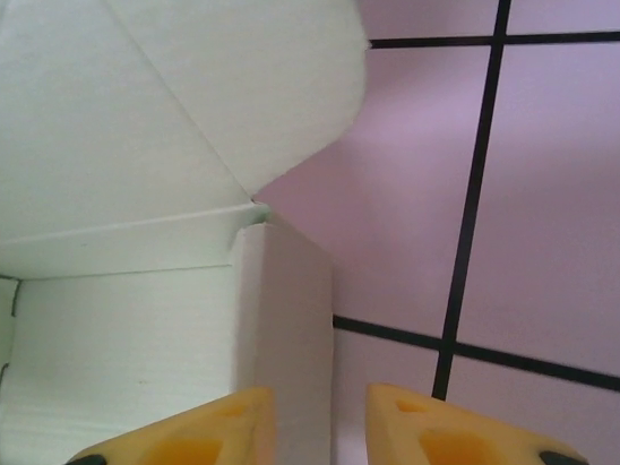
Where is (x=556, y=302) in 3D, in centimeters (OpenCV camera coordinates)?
(6.8, 1.9, 12.2)

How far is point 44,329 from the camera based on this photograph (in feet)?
0.605

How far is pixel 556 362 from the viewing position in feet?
0.386

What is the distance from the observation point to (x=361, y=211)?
0.149 metres

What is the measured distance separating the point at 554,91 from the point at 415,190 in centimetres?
5.1

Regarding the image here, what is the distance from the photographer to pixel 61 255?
15.0cm

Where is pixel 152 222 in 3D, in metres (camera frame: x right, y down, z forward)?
(-0.041, -0.003, 0.115)

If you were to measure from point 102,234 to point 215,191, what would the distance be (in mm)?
46

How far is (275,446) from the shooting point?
99 millimetres

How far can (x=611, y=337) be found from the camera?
0.115 meters

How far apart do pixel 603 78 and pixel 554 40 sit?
2.0cm

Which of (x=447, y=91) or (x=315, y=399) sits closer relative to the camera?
(x=315, y=399)

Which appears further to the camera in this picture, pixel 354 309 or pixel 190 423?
pixel 354 309

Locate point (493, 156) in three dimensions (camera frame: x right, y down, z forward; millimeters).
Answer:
(57, -23, 138)

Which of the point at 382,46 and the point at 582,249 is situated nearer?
the point at 582,249

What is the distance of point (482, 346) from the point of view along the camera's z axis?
0.410 ft

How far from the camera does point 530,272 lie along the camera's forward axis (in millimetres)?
126

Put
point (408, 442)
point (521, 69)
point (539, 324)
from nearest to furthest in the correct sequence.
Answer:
point (408, 442) → point (539, 324) → point (521, 69)

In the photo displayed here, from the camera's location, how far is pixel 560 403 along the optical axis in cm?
11.5

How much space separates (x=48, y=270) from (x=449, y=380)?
0.154m

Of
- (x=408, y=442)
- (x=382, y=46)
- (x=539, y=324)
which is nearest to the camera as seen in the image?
(x=408, y=442)

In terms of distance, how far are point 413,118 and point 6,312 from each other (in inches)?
7.25

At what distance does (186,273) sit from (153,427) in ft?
0.309
